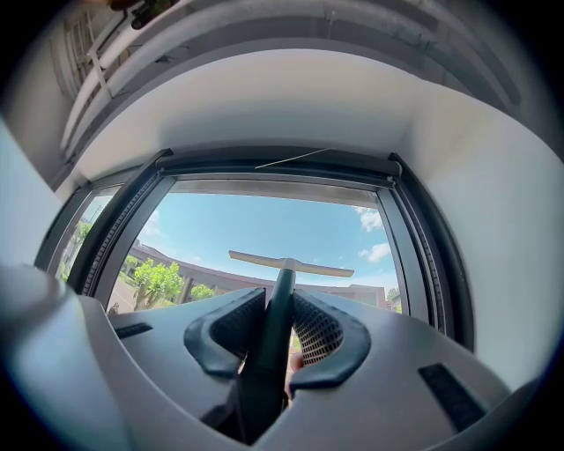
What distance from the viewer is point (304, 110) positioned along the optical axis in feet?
1.017

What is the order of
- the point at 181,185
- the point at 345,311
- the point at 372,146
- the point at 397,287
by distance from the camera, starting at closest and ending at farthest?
the point at 345,311
the point at 397,287
the point at 372,146
the point at 181,185

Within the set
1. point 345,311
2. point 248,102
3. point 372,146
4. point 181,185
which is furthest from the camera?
point 181,185

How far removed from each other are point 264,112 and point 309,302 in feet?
1.511

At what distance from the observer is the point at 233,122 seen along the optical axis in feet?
1.179

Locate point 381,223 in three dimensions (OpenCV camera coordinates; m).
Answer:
(0.283, 0.000, 0.318)

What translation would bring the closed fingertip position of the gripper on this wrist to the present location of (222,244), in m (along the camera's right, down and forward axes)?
(-0.130, -0.003, 0.197)

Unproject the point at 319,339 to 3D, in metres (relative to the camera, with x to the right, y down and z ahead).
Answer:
(0.025, 0.071, 0.065)

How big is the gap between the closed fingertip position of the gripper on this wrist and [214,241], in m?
0.253

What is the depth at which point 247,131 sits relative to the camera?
0.382 metres

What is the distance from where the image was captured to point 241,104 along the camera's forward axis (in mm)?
310

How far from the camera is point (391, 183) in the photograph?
30.2 cm

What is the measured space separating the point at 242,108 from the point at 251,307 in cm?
47.8

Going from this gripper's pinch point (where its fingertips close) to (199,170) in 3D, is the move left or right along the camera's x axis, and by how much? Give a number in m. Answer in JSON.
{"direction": "left", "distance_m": 0.237}

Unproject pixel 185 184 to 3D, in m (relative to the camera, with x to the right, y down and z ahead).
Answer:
(-0.360, -0.150, 0.439)

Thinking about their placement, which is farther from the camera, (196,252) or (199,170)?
(199,170)

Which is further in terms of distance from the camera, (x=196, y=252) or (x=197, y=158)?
(x=197, y=158)

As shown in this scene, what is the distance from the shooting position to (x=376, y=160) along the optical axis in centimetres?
31.1

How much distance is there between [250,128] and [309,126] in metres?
0.187

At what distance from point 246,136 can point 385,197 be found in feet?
1.589

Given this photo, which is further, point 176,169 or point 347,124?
point 176,169

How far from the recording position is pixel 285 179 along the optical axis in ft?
1.271

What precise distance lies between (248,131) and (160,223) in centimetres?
41.1

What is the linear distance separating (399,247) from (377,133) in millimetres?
346

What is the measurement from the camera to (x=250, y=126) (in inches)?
14.44

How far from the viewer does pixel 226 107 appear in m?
0.318

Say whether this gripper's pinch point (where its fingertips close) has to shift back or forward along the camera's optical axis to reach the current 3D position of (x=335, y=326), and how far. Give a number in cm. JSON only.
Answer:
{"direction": "back", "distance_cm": 5.1}
